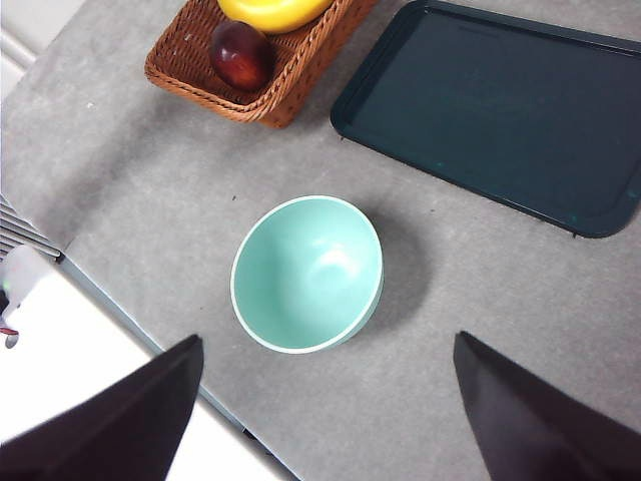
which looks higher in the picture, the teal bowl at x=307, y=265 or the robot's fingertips The teal bowl at x=307, y=265.
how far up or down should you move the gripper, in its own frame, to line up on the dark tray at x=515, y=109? Up: 3.6 cm.
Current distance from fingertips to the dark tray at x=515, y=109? 32.4 cm.
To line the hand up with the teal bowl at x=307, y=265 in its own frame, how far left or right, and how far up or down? Left: 1.8 cm, then down: 8.9 cm.
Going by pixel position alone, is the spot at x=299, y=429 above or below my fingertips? Below.
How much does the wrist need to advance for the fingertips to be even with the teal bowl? 24.9 cm.
